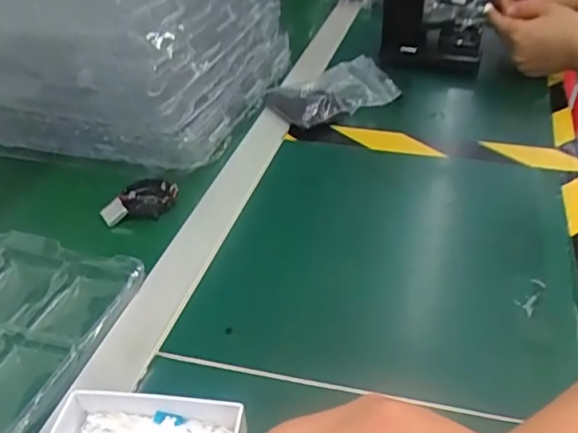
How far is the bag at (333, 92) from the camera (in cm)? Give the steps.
Endpoints: (280, 114), (386, 74)
True size: about 12.9 cm
Size in the image = sqrt((386 - 280)^2 + (114 - 74)^2) = 113 px
Focal length: about 540 px
Distance from the camera = focal length * true size / size in the image = 540 * 12.9 / 113 = 61.6 cm
